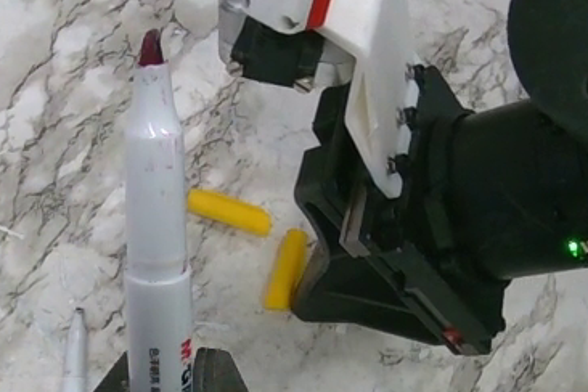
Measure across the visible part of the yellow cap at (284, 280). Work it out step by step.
Actual size ≈ 4.0 cm
Edge pixels: (276, 309), (299, 231)
Size in the image = √((299 − 276)² + (309 − 231)²) = 81 px
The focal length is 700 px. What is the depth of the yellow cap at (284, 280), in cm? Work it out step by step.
Depth = focal length × actual size ÷ size in the image = 700 × 4.0 ÷ 81 = 34.6 cm
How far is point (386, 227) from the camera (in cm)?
20.9
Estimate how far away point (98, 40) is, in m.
0.345
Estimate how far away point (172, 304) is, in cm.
10.0
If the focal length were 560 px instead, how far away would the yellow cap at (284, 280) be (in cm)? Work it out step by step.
Depth = focal length × actual size ÷ size in the image = 560 × 4.0 ÷ 81 = 27.7 cm
